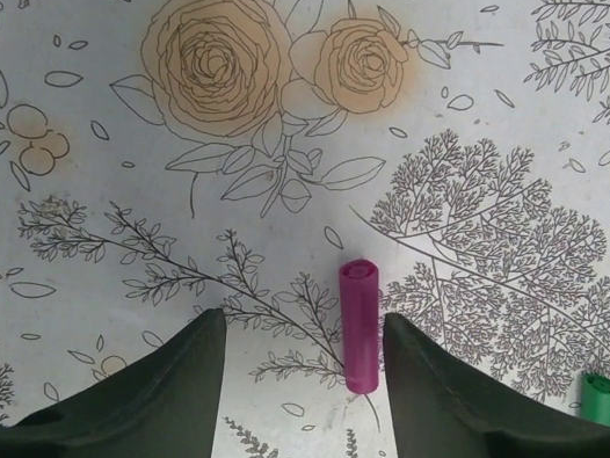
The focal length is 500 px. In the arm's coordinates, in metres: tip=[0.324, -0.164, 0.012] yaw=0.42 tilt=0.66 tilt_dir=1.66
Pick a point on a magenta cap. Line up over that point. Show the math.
Magenta cap: at (357, 273)
Spot straight below the gripper: (300, 313)
Offset right in the picture ≈ 0.017 m
Offset up in the picture ≈ 0.013 m
Picture right, in the arm's axes = (cos(yaw), sin(yaw)) = (cos(0.42), sin(0.42)) = (0.913, 0.408)
Picture up, in the arm's axes = (-sin(yaw), cos(yaw)) = (-0.408, 0.913)
Move = offset right × picture right + offset up × picture up = 0.017 × (0.913, 0.408) + 0.013 × (-0.408, 0.913) = (0.010, 0.019) m
Target = tip + move = (0.324, -0.164) + (0.010, 0.019) = (0.334, -0.145) m
Distance to move = √(0.010² + 0.019²) = 0.021 m
Already lined up (within 0.02 m)? 0.021 ≥ 0.02, so no
